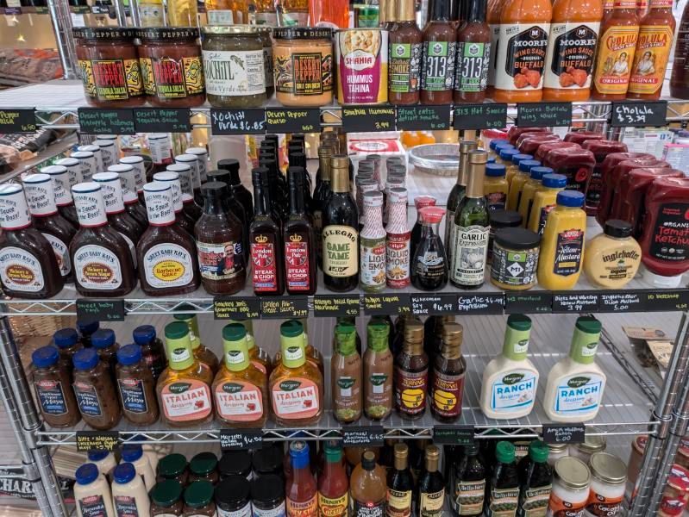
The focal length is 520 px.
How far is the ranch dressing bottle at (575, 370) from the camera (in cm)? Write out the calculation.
Edge pixels: (590, 315), (568, 422)
True size ~ 31.4 cm
Size in the image = sqrt((590 - 568)**2 + (422 - 315)**2) = 109 px
Distance from the camera = focal length * true size / size in the image = 520 * 31.4 / 109 = 149.8 cm
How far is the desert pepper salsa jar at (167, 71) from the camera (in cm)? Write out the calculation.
Edge pixels: (171, 27), (171, 106)
True size ~ 17.9 cm
Size in the image = 106 - 27 = 79 px
Distance from the camera = focal length * true size / size in the image = 520 * 17.9 / 79 = 117.8 cm
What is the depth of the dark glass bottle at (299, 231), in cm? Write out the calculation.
Edge pixels: (296, 166), (300, 295)
True size ~ 31.8 cm
Size in the image = sqrt((300 - 296)**2 + (295 - 166)**2) = 129 px
Distance from the camera = focal length * true size / size in the image = 520 * 31.8 / 129 = 128.2 cm
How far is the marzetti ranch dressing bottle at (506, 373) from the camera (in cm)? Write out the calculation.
Edge pixels: (519, 314), (504, 419)
True size ~ 30.6 cm
Size in the image = sqrt((519 - 504)**2 + (419 - 314)**2) = 106 px
Distance from the camera = focal length * true size / size in the image = 520 * 30.6 / 106 = 150.1 cm
